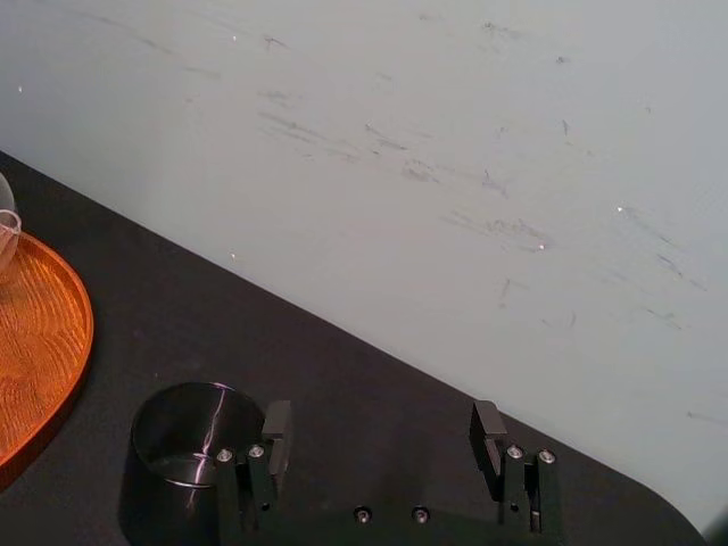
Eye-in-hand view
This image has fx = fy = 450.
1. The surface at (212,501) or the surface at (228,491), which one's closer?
surface at (228,491)
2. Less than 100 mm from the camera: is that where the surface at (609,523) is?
No.
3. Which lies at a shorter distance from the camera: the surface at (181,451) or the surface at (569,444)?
surface at (181,451)
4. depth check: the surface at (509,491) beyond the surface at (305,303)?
No.
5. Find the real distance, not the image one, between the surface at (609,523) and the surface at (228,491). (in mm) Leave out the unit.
323
